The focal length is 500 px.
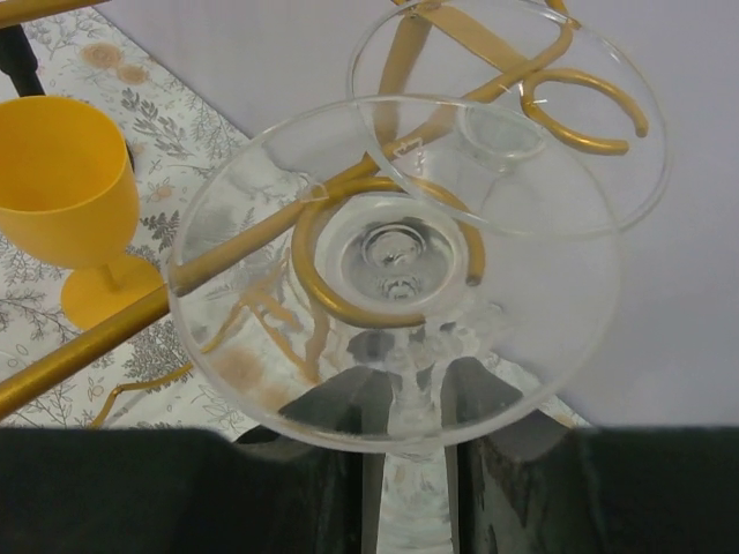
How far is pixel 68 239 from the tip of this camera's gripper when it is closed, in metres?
0.242

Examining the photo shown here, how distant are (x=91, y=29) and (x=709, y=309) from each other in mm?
660

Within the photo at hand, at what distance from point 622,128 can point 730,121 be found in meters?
0.054

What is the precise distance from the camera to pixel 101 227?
30.7cm

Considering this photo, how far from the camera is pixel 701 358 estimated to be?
1.085 feet

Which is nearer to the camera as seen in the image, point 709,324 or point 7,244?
point 709,324

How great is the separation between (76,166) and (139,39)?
0.998 ft

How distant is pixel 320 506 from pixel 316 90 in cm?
42.1

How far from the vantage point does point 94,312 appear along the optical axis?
1.371 feet

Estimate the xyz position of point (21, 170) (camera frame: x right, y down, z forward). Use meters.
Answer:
(-0.210, -0.065, 0.323)

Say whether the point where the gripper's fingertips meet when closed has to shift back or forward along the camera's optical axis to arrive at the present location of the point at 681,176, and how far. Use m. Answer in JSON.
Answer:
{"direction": "forward", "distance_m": 0.118}

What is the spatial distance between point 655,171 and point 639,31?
78 mm

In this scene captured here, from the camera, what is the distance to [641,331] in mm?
353

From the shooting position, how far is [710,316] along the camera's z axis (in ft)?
1.008

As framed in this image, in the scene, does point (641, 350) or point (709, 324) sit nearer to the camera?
point (709, 324)

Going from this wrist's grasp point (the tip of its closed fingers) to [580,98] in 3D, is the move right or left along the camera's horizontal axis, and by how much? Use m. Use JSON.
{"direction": "right", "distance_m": 0.107}

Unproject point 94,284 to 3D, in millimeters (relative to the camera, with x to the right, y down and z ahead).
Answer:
(-223, 6, 428)

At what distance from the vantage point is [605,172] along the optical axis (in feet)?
0.959

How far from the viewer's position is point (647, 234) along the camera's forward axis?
0.996ft

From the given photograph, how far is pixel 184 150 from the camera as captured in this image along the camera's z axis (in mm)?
519

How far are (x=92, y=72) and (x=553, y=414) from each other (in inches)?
22.83

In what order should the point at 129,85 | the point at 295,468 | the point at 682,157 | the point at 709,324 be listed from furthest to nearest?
the point at 129,85 > the point at 709,324 > the point at 682,157 > the point at 295,468

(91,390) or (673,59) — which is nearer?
(673,59)

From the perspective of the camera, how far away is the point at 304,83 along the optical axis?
436 mm

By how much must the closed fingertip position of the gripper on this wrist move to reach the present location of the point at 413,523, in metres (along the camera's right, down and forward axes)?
(0.021, 0.171, 0.233)

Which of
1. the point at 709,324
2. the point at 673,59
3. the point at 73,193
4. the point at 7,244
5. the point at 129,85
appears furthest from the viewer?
the point at 129,85

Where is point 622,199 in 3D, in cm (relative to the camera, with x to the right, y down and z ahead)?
(15.8, -4.9, 29.7)
